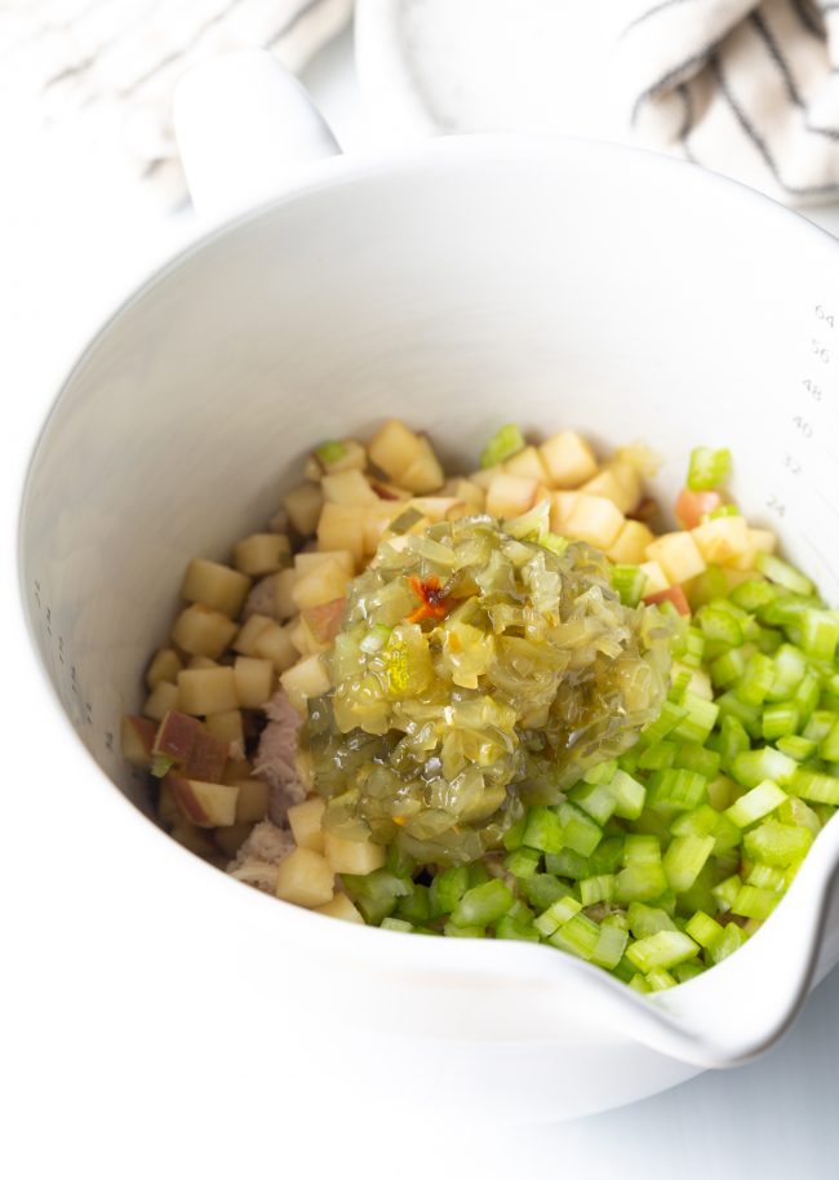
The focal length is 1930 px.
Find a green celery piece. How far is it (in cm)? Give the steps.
Pixel: (661, 950)
Opposite edges: (626, 957), (697, 944)
Size in pixels = sqrt((697 - 626)**2 + (957 - 944)**2) = 72 px
Actual size ~ 1.3 cm
Distance from the camera = focal length * actual size / size in pixels = 1930 * 1.3 / 72 = 34.8 cm
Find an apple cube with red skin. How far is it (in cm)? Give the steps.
Pixel: (204, 801)
Opposite edges: (163, 780), (235, 815)
Size in pixels = sqrt((235 - 163)**2 + (815 - 780)**2) = 80 px
Actual size ~ 1.5 cm
Distance from the camera = focal length * actual size / size in pixels = 1930 * 1.5 / 80 = 36.2 cm
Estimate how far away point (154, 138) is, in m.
0.465
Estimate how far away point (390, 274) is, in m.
0.377
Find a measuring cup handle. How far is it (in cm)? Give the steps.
Pixel: (245, 132)
Opposite edges: (226, 216), (262, 50)
Size in pixels = sqrt((262 - 226)**2 + (216 - 50)**2) = 170 px
Actual size ~ 3.1 cm
Distance from the camera = focal length * actual size / size in pixels = 1930 * 3.1 / 170 = 35.2 cm
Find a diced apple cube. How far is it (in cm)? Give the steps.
Pixel: (214, 586)
Opposite edges: (185, 575), (245, 597)
Size in pixels = sqrt((245 - 185)**2 + (597 - 575)**2) = 64 px
Actual size ~ 1.3 cm
Distance from the camera = focal length * actual size / size in pixels = 1930 * 1.3 / 64 = 39.2 cm
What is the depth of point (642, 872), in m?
0.349
